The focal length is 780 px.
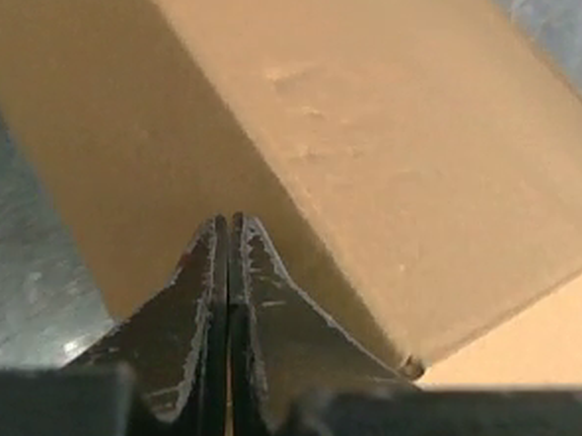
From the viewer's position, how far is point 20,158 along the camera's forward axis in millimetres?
262

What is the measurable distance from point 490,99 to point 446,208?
0.092 metres

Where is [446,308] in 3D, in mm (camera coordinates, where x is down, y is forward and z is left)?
(17, 154, -30)

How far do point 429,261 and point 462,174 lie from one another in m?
0.048

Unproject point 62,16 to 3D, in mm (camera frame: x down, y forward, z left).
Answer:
(-49, 183, 56)

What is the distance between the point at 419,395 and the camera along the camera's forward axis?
3.5cm

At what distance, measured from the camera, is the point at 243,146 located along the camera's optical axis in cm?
15.4

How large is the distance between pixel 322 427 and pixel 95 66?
0.158m

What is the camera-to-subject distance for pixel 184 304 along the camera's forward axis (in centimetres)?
9.7

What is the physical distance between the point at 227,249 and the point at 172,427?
0.084 m

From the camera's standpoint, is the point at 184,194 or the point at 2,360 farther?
the point at 2,360

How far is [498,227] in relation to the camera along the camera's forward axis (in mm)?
193

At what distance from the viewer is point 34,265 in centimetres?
26.5

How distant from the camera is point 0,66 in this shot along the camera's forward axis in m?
0.202

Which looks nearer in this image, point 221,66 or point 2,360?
point 221,66

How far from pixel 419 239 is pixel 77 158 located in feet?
0.277

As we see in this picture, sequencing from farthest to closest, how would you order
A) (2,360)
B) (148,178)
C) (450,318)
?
(2,360), (148,178), (450,318)

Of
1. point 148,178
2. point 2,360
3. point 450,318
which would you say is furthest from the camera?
point 2,360

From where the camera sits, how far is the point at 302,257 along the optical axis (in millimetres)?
147

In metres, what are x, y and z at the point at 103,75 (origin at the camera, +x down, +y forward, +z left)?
(-0.033, 0.178, 0.044)

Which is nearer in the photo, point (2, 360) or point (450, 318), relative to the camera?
point (450, 318)

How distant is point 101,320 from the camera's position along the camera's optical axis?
0.289m

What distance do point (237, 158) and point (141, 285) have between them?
44 mm
